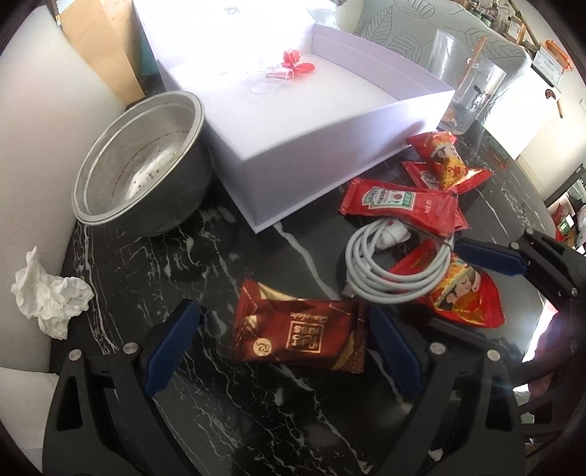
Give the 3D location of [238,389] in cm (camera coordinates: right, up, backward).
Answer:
(-2.5, -8.3, -9.8)

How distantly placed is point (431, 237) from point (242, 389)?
0.443 ft

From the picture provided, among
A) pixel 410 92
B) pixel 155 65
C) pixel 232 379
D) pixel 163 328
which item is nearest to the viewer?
pixel 163 328

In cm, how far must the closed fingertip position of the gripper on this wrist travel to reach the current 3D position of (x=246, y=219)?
5.1

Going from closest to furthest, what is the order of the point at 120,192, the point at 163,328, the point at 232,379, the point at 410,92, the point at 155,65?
the point at 163,328
the point at 232,379
the point at 120,192
the point at 410,92
the point at 155,65

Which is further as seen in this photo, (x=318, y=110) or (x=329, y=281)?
(x=318, y=110)

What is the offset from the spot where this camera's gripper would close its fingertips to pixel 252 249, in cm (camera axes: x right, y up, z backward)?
(-1.9, 2.7, -0.2)

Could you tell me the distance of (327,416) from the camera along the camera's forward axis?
0.299 ft

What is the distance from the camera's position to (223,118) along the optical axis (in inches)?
7.12

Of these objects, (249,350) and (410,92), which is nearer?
(249,350)

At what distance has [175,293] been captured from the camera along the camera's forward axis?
0.120 metres

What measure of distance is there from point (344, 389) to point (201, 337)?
0.275 ft

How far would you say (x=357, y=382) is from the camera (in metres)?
0.099

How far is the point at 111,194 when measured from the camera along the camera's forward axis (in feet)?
0.416

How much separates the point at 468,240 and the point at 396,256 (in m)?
0.055

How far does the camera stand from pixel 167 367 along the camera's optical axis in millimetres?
69

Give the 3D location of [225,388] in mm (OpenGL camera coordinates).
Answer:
(-32, -82, -98)

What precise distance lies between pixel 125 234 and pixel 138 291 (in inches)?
1.85

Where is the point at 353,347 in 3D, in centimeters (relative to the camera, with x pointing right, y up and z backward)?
(3.5, -5.7, -10.1)

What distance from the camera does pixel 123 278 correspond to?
122mm

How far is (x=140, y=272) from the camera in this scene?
125mm

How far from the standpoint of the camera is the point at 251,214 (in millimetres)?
126

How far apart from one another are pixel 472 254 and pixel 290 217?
12.7 centimetres

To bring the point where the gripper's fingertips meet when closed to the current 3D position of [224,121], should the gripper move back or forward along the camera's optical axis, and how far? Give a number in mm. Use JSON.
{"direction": "forward", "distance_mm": 49}

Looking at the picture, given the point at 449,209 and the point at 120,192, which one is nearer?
the point at 449,209

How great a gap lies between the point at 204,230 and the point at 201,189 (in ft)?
0.091

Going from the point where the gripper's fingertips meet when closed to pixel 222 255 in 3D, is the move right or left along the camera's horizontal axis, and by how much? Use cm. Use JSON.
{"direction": "left", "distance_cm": 3.7}
